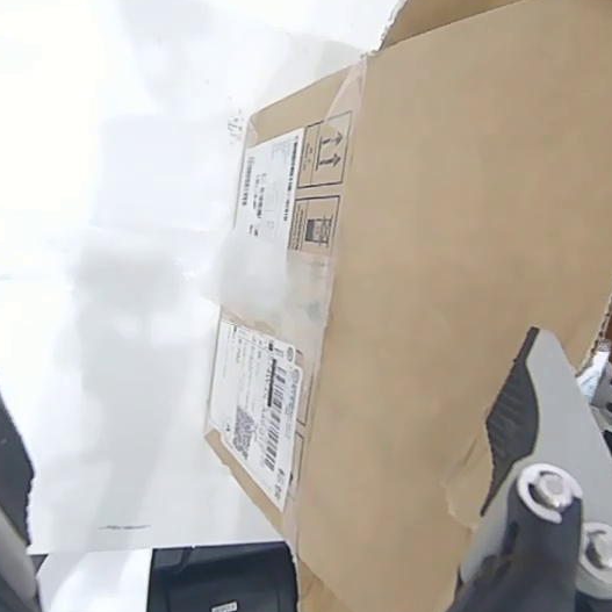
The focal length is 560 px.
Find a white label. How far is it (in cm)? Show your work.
Pixel: (267, 188)
Edge pixels: (260, 237), (275, 138)
Apparent span = sqrt((275 - 260)^2 + (237 - 138)^2) = 100 px
Real span: about 6.0 cm
Depth = focal length * real span / apparent span = 560 * 6.0 / 100 = 33.6 cm
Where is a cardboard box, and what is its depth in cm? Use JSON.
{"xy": [556, 142], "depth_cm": 15.7}
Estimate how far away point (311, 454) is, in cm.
25.8
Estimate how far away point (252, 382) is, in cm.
32.6
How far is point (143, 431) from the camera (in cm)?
40.1
